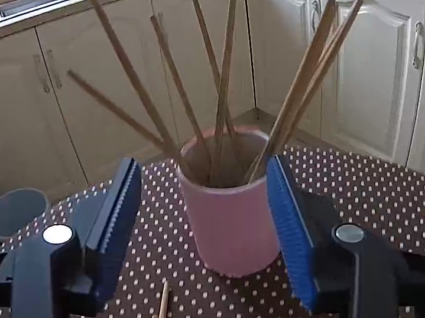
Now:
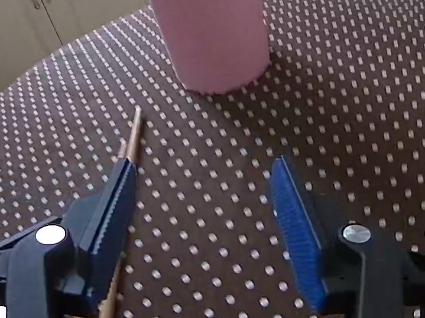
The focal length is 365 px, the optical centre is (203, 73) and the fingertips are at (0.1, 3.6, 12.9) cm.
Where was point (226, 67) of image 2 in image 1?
[244, 255]
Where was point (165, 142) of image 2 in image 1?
out of view
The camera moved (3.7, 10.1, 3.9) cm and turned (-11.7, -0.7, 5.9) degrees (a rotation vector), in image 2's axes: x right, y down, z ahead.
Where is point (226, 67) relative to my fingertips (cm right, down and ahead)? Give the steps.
In image 1: (244, 255)
Lens distortion: too large to triangulate
Depth by eye ≈ 26.3 cm
Right of the camera = (x - centre x) × depth / focal length = (226 - 203) × 26.3 / 365 = 1.7 cm
Down from the camera = (y - centre y) × depth / focal length = (67 - 73) × 26.3 / 365 = -0.4 cm
Offset = (right, down, depth) - fingertips = (1.7, -0.4, 26.3) - (0.1, 3.6, 12.9) = (1.6, -4.0, 13.4) cm
Between the fingers? no
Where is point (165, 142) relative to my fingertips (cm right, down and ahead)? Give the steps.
In image 1: out of view, so can't triangulate
Depth by eye ≈ 25.1 cm
Right of the camera = (x - centre x) × depth / focal length = (165 - 203) × 25.1 / 365 = -2.6 cm
Down from the camera = (y - centre y) × depth / focal length = (142 - 73) × 25.1 / 365 = 4.7 cm
Offset = (right, down, depth) - fingertips = (-2.6, 4.7, 25.1) - (0.1, 3.6, 12.9) = (-2.7, 1.1, 12.2) cm
Between the fingers? no
